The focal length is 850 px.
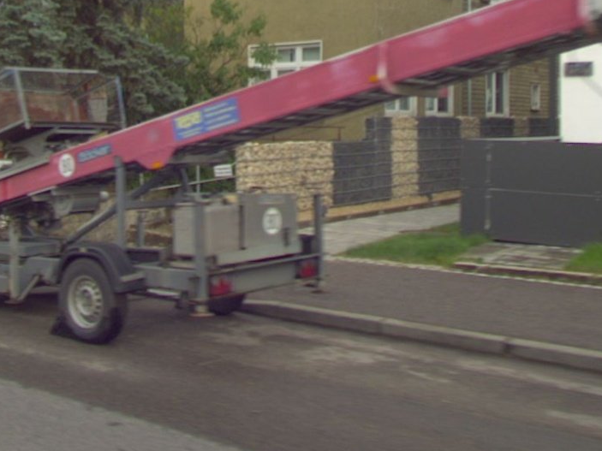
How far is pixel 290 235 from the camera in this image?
259 inches

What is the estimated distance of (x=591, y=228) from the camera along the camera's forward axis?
9.56 meters

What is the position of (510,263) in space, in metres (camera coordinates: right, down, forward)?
(2.10, 0.34, 9.07)

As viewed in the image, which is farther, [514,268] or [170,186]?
[514,268]

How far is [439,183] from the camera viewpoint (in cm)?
1705

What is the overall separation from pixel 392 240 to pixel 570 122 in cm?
366

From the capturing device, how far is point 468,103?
24.4 metres

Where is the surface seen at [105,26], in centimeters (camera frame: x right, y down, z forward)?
(-329, -324, 1389)

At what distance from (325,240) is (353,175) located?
7.53 meters

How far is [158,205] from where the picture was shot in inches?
272

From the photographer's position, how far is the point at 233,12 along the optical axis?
1837 cm

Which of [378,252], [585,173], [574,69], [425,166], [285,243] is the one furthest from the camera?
[574,69]

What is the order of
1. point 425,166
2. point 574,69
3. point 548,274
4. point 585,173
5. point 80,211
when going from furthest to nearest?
1. point 574,69
2. point 425,166
3. point 585,173
4. point 548,274
5. point 80,211

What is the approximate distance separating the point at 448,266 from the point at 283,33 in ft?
43.6

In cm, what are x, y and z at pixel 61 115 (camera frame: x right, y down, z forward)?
(-237, -105, 821)

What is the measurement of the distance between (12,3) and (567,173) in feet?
29.1

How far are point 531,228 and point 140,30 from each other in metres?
8.30

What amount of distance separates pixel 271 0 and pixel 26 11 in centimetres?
932

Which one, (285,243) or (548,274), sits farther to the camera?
(548,274)

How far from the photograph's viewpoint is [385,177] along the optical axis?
15.2 m

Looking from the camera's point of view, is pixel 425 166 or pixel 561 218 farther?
pixel 425 166

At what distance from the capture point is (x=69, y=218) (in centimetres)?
752

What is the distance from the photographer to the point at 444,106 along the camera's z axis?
23.7 metres
